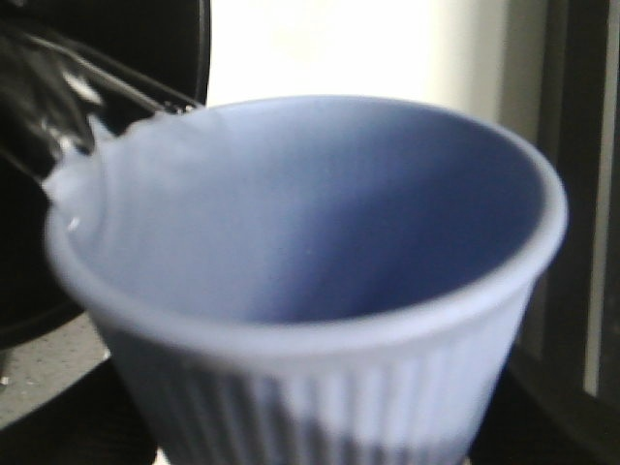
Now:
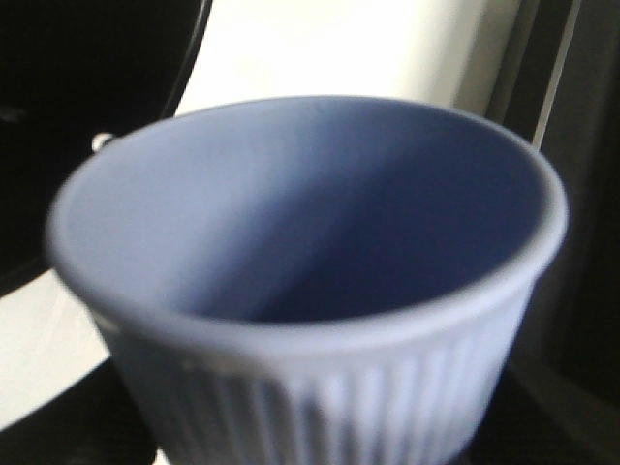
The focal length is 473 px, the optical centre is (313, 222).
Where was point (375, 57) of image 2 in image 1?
out of view
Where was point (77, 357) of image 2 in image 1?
hidden
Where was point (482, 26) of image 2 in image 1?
out of view
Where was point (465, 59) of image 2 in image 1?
out of view
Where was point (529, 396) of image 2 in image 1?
on the gripper
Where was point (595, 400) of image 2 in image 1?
on the gripper
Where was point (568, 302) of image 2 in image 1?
out of view
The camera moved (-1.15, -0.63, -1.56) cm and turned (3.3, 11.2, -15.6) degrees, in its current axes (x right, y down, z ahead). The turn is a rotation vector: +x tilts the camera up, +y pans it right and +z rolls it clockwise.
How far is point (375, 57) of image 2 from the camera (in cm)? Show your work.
Same point in image 1: out of view, so can't triangulate
Depth ≈ 41.0 cm
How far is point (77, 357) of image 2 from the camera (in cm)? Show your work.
Same point in image 1: hidden, so can't triangulate
Depth ≈ 35.6 cm
